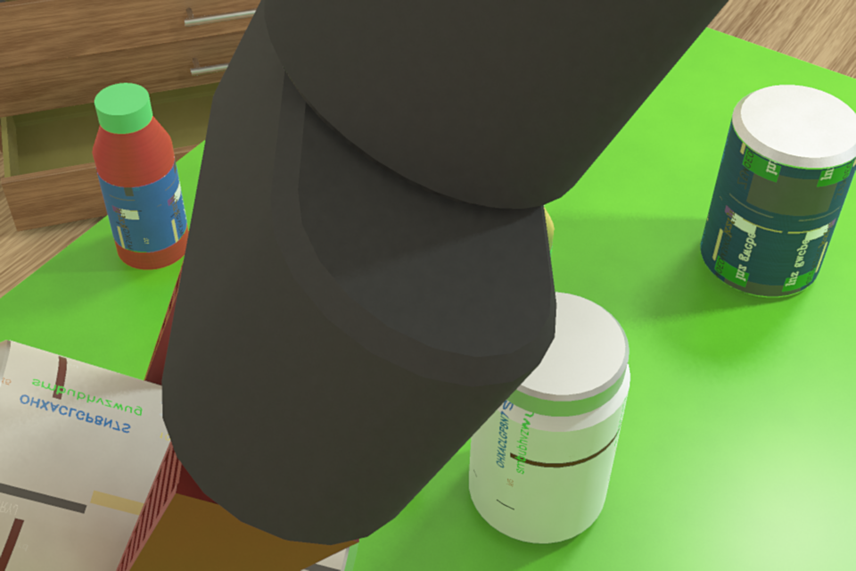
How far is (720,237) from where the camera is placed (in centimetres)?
69.4

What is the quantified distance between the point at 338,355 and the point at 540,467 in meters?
0.366

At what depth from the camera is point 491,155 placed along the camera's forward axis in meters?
0.195

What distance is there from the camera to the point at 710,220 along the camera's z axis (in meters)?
0.705

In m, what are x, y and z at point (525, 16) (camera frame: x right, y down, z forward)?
(0.015, -0.041, 0.176)

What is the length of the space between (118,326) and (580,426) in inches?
12.06

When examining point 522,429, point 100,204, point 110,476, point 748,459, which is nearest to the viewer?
point 110,476

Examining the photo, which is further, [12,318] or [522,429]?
[12,318]

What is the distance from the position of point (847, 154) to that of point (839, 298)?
111mm

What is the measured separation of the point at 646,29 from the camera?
0.181m

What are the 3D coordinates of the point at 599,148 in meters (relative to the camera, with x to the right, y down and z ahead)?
(0.031, -0.025, 0.209)

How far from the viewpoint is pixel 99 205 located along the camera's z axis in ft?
5.498

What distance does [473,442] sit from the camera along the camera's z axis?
0.567 metres

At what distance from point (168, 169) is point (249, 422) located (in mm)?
505

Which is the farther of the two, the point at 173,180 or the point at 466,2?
the point at 173,180

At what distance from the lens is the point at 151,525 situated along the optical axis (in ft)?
0.807

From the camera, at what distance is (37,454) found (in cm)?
29.2
